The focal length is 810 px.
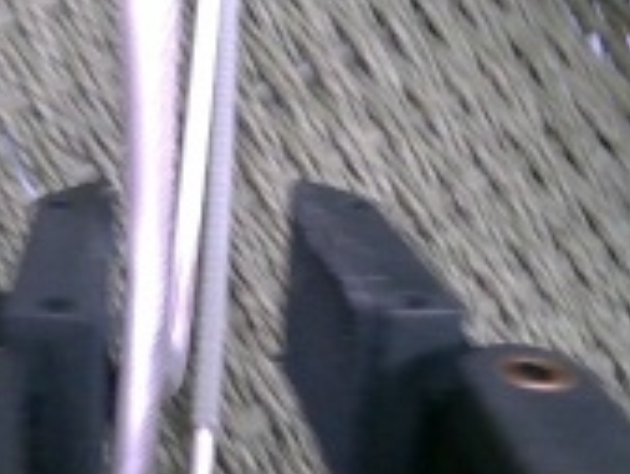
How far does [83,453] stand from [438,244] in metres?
0.138

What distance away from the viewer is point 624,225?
0.220 meters

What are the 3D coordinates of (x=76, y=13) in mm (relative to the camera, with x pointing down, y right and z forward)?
(-58, -61, 202)

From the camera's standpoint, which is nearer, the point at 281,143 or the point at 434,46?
the point at 281,143

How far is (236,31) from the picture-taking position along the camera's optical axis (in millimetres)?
209

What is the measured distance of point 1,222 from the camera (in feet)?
0.588

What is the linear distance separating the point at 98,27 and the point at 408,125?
3.25 inches

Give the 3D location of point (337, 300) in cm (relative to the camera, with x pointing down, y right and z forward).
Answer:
(0.7, 0.2, 8.9)

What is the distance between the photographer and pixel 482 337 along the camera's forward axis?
20.0 centimetres

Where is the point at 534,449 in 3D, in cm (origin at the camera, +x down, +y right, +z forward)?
(1.7, 1.7, 6.9)

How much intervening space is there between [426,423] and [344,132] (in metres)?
0.132

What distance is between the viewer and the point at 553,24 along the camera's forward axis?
23.6cm

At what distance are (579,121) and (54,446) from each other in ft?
0.601

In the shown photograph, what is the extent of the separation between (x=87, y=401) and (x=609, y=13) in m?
0.200

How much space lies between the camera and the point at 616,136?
22.8cm

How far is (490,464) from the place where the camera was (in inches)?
2.84

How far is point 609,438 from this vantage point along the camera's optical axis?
72mm

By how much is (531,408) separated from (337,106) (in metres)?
0.145

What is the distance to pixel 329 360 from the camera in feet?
0.300
